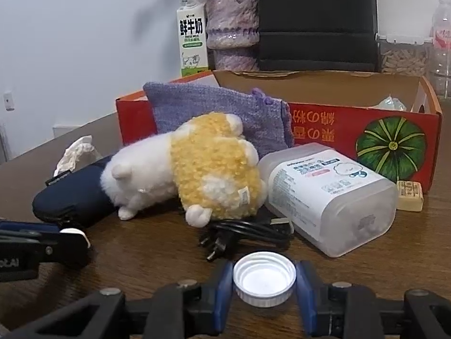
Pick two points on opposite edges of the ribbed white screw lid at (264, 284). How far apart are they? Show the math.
Actual span ≈ 2.2 cm
Edges: (264, 251), (264, 308)
Apparent span = 308 - 251 = 57 px
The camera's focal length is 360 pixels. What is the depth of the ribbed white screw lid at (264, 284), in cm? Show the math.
Depth = focal length × actual span / apparent span = 360 × 2.2 / 57 = 13.9 cm
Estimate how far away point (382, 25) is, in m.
0.730
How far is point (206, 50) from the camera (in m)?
0.825
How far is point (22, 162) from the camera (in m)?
0.430
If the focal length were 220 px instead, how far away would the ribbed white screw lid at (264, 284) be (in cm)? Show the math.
Depth = focal length × actual span / apparent span = 220 × 2.2 / 57 = 8.5 cm
